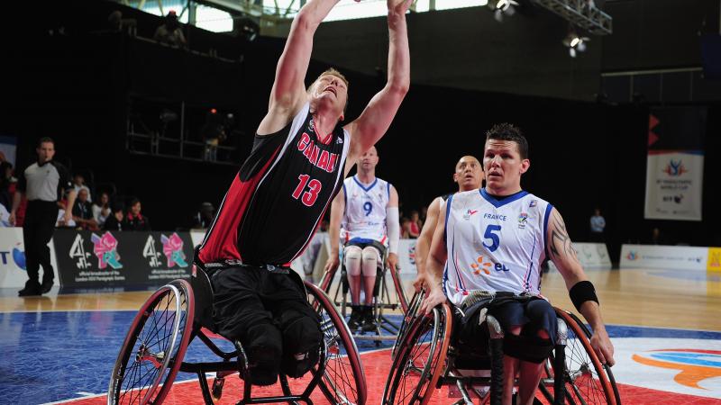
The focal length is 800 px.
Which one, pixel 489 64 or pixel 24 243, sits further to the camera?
pixel 489 64

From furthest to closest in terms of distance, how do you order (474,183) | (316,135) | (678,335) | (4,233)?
(4,233) → (678,335) → (474,183) → (316,135)

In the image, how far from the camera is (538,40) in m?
22.3

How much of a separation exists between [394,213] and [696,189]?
15481mm

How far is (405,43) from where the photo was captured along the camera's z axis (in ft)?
11.0

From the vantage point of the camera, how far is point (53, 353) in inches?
210

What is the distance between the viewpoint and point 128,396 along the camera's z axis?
426cm

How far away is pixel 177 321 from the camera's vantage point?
273 cm

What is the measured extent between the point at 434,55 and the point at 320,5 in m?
20.6

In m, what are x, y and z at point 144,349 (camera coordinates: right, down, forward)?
(-0.85, 0.58, 3.14)

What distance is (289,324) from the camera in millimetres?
2885

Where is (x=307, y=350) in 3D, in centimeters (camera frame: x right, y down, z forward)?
(-19, 53, 287)

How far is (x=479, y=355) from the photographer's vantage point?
3.20 meters

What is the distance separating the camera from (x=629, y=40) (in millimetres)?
22203

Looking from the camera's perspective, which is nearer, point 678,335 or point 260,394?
point 260,394

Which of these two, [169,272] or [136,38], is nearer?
[169,272]

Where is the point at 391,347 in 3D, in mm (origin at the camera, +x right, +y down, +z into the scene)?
(246, 1152, 6316)

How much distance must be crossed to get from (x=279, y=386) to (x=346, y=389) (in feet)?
1.34

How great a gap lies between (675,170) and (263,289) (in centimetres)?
1916

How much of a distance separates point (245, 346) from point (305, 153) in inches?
30.3

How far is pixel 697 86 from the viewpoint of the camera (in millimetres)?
21203

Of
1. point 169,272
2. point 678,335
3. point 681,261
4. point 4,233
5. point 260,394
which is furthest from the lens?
point 681,261

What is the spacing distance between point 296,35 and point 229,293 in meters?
0.99
